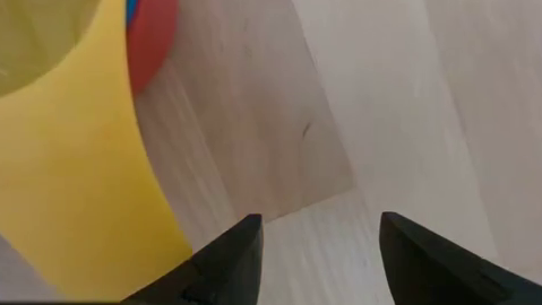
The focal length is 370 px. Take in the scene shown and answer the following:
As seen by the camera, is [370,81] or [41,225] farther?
[370,81]

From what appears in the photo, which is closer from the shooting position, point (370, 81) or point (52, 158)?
point (52, 158)

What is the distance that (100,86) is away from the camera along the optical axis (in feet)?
0.233

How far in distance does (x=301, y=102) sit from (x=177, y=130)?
1.86 inches

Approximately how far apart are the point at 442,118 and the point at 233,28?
0.087 m

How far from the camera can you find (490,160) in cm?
14.5

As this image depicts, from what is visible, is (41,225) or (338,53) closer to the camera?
(41,225)

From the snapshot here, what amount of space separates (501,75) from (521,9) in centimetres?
2.6

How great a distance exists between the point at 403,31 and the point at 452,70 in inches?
0.98

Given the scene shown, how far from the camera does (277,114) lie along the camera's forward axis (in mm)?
138

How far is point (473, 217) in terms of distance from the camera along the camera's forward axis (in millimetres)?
147

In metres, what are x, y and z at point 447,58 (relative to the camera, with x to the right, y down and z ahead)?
(0.068, -0.036, 0.140)

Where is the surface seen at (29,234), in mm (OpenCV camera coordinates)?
(-49, 17, 75)

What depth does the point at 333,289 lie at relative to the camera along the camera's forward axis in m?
0.146

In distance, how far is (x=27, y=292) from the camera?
0.139 meters

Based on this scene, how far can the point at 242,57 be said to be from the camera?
135 mm

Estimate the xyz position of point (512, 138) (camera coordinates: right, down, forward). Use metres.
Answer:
(0.098, -0.006, 0.145)

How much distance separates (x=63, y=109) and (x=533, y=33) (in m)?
0.164

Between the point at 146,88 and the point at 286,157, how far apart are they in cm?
5.7

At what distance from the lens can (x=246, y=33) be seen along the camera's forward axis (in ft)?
0.442

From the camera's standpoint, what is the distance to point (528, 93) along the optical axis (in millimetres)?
143
